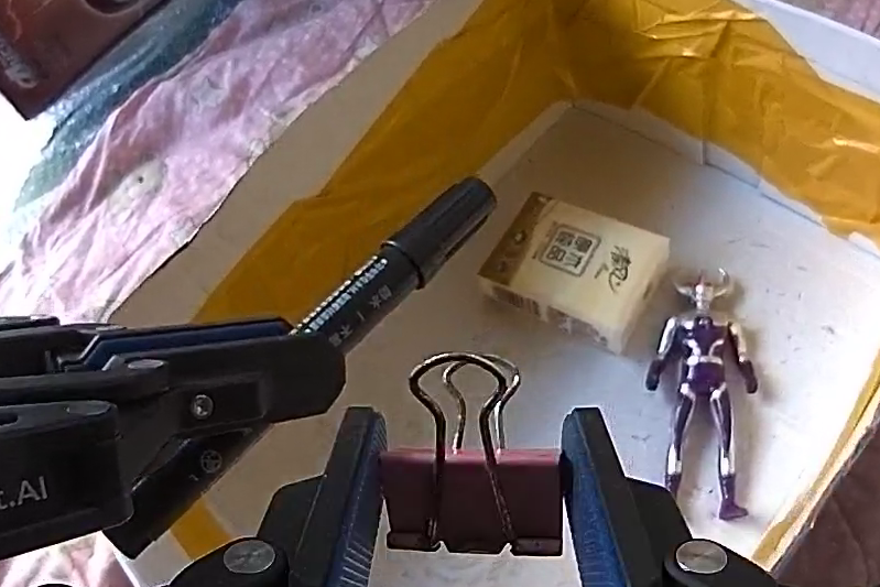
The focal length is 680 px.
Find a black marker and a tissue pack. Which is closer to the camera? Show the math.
Black marker: at (410, 261), depth ≈ 17.4 cm
Tissue pack: at (575, 283), depth ≈ 30.0 cm
Comparison: 17.4 < 30.0
Answer: black marker
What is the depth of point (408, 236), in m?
0.176
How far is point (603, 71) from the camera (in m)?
0.349
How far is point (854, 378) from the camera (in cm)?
26.4
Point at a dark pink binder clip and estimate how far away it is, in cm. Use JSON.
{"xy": [476, 498], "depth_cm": 11.2}
